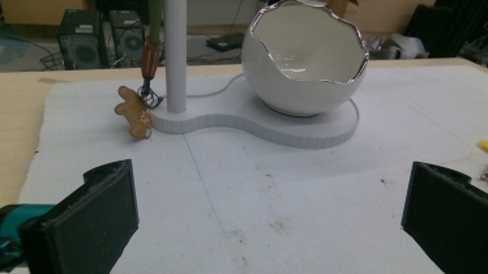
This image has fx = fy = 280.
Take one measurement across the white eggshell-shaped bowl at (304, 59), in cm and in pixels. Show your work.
Physical size ≈ 13.0 cm
Opposite edges: (252, 21), (351, 96)
Size in the image = √((351 - 252)² + (96 - 21)²) = 124 px
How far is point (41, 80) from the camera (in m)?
0.382
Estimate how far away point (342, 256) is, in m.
0.207
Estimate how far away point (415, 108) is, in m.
0.415
